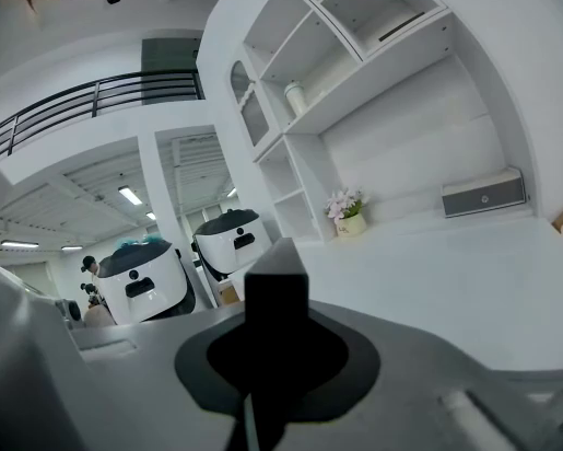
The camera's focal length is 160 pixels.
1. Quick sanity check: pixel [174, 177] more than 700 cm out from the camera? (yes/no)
No.
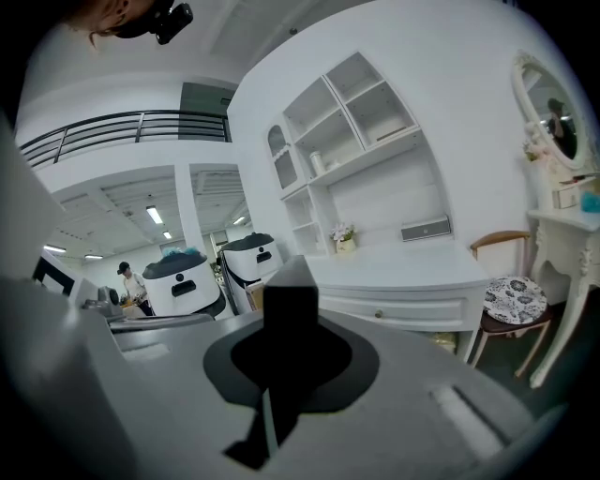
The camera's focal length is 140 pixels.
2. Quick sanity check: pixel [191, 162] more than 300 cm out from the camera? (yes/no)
No.
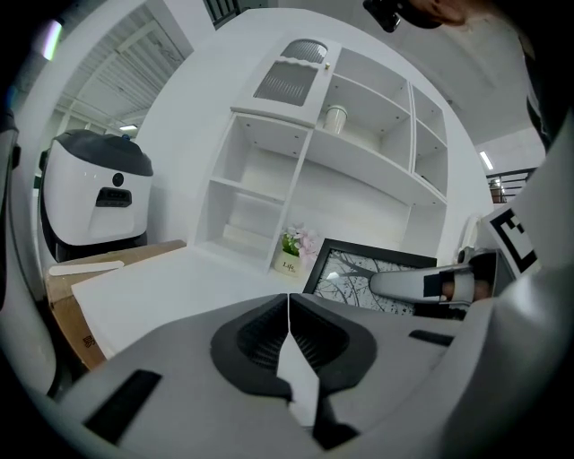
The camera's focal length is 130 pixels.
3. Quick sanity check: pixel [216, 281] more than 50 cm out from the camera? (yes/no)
No.
